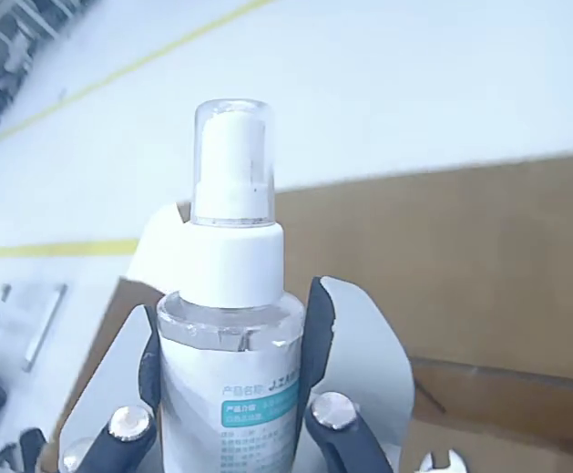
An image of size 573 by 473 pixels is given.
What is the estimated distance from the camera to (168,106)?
8.369 feet

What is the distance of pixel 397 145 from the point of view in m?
1.533

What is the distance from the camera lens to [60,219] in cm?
257.0

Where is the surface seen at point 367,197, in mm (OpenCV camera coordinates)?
(45, -21, 265)

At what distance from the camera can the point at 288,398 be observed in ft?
0.348

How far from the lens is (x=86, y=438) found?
3.04 inches

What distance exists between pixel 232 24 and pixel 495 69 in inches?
65.07

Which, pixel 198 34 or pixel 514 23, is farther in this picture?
pixel 198 34

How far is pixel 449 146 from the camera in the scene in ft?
4.683

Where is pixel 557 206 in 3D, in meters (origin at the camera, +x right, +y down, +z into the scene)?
(0.122, -0.013, 0.212)

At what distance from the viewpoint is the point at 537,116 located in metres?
1.334

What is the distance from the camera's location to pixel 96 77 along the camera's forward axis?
347.6 centimetres

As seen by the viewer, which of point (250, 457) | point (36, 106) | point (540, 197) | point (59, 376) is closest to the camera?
point (250, 457)

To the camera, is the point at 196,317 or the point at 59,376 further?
the point at 59,376

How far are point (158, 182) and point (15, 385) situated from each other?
123.3 cm

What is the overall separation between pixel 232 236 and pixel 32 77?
210.80 inches

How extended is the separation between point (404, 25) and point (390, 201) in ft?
5.999

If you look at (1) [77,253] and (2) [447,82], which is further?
(1) [77,253]

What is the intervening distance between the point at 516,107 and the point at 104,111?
2.579m

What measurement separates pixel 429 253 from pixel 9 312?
2401 millimetres

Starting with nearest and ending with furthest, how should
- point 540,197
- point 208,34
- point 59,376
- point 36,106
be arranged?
point 540,197 < point 59,376 < point 208,34 < point 36,106

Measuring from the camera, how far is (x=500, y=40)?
1.569m

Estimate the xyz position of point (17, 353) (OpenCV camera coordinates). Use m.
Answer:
(-1.411, 0.593, 2.058)
